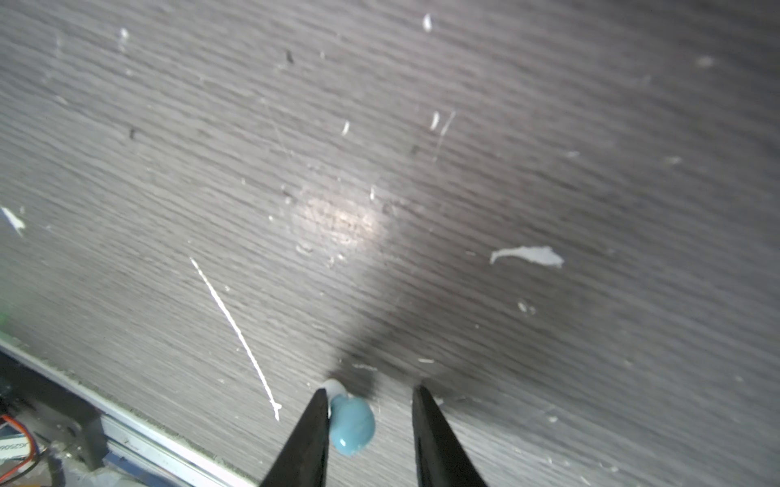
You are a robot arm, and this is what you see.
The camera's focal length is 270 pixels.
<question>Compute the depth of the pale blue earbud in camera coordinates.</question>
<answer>Roughly 87 mm from the viewpoint.</answer>
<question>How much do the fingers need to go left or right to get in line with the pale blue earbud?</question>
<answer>About 8 mm to the left, I think.</answer>
